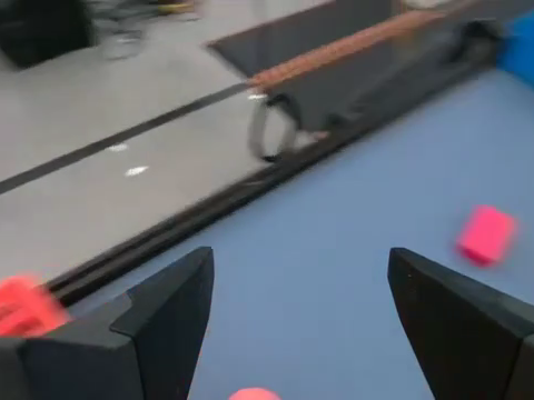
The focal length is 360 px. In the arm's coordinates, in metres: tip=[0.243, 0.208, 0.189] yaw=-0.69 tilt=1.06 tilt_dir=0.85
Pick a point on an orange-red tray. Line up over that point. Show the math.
Orange-red tray: at (3, 309)
Going straight down, the gripper lands: below the picture
Gap right in the picture: about -0.182 m
Gap up in the picture: about 0.046 m
Picture right, in the arm's axes = (cos(yaw), sin(yaw)) = (cos(-0.69), sin(-0.69)) = (0.771, -0.637)
Picture up, in the arm's axes = (-sin(yaw), cos(yaw)) = (0.637, 0.771)
Move = gap right * picture right + gap up * picture up = -0.182 * (0.771, -0.637) + 0.046 * (0.637, 0.771) = (-0.111, 0.151) m
Target = tip + move = (0.243, 0.208) + (-0.111, 0.151) = (0.132, 0.359) m
Distance to move = sqrt((-0.111)^2 + 0.151^2) = 0.187 m
Already lined up (within 0.02 m)? 0.187 >= 0.02, so no
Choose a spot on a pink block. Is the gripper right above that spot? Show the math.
Pink block: at (485, 232)
Going straight down, the gripper lands: below the picture
Gap right in the picture: about 0.205 m
Gap up in the picture: about 0.142 m
Picture right, in the arm's axes = (cos(yaw), sin(yaw)) = (cos(-0.69), sin(-0.69)) = (0.771, -0.637)
Picture up, in the arm's axes = (-sin(yaw), cos(yaw)) = (0.637, 0.771)
Move = gap right * picture right + gap up * picture up = 0.205 * (0.771, -0.637) + 0.142 * (0.637, 0.771) = (0.249, -0.021) m
Target = tip + move = (0.243, 0.208) + (0.249, -0.021) = (0.492, 0.187) m
Distance to move = sqrt(0.249^2 + (-0.021)^2) = 0.250 m
Lined up (within 0.02 m)? 0.250 >= 0.02, so no
